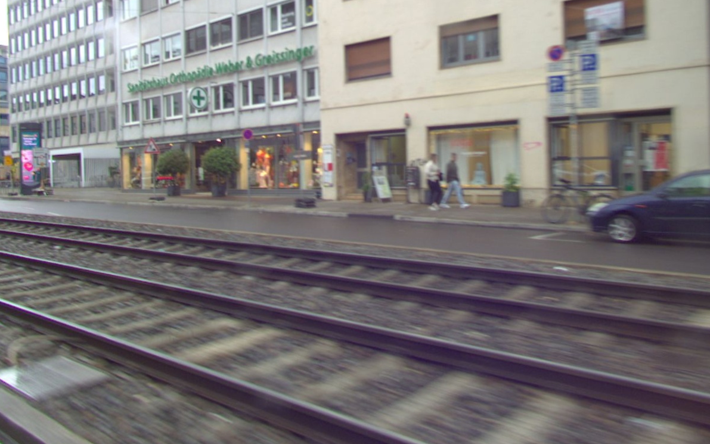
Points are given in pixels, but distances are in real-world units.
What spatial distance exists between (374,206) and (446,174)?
4.31 meters

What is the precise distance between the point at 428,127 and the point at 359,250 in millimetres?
11385

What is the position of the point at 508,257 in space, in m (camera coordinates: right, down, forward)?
(2.60, 0.57, 10.27)

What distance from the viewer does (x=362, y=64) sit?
22882mm

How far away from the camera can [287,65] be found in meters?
27.5

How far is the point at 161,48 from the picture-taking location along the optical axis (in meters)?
34.2

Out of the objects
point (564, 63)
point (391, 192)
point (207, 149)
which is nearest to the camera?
point (564, 63)

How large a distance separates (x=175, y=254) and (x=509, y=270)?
6.36 meters

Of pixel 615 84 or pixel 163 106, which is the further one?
pixel 163 106

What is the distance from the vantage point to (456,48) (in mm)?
20493

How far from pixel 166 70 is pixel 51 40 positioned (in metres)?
34.1

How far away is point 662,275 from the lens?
7.51 metres

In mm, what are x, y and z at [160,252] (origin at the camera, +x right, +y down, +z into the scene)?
(-3888, 584, 11847)

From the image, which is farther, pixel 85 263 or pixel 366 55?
pixel 366 55

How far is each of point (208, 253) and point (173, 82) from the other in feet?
82.0

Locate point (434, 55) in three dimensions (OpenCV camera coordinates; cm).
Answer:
(280, -572, 2063)

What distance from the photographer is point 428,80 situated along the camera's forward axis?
820 inches

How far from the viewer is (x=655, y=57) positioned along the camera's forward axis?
639 inches

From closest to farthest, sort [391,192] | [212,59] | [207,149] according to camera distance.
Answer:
[391,192] → [212,59] → [207,149]

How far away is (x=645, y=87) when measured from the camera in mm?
16477

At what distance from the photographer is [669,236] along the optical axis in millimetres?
11450

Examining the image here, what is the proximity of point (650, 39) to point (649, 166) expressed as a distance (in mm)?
3513

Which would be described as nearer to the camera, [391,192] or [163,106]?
[391,192]
